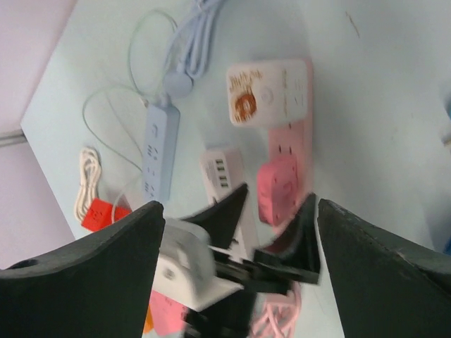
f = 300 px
**If a fog effect that thickens with distance were added to this image, which of the white plug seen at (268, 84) or the blue plastic cube socket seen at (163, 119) would look more washed out?
[A] the blue plastic cube socket
[B] the white plug**
A

**If the white plug were nudged slightly leftward in the image, would it get farther sideways from the blue plastic cube socket?
[A] yes
[B] no**
B

**Using the usual image convention with the origin at the top-left corner, which has a greater row index: the white plug or the white plastic power strip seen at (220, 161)?
[A] the white plastic power strip
[B] the white plug**
A

**If a detector's box slid from the white plug onto the blue plastic cube socket by mistake, did it slide left or right?
[A] left
[B] right**
A

**With one ping from a sonar on the camera, would it pick up the echo off the white plastic power strip before the one off the white plug?
[A] no
[B] yes**
A

